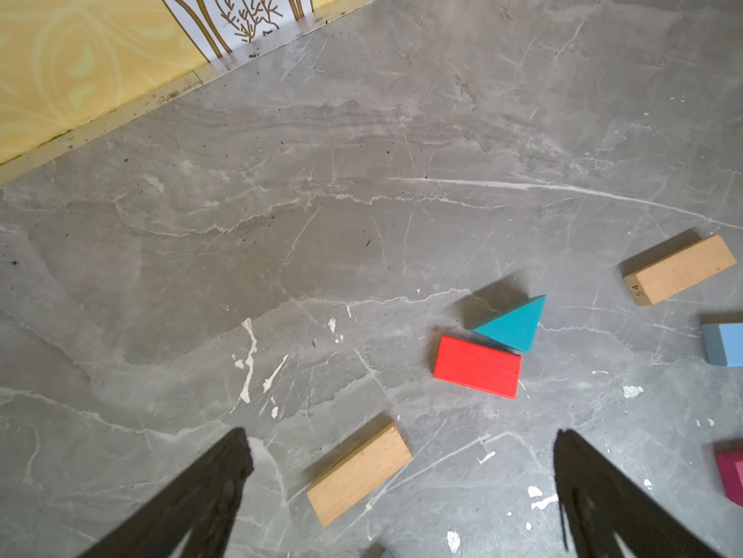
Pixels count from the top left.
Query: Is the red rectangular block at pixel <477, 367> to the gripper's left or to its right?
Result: Right
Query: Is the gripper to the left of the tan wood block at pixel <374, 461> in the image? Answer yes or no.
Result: No
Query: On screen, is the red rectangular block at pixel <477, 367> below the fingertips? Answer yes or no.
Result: No
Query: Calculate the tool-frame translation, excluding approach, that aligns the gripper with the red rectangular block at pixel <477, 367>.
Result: 0.058 metres to the right; 0.071 metres down
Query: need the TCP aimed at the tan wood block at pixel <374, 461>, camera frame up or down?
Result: Down
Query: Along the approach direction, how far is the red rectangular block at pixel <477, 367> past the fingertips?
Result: Roughly 0.110 metres
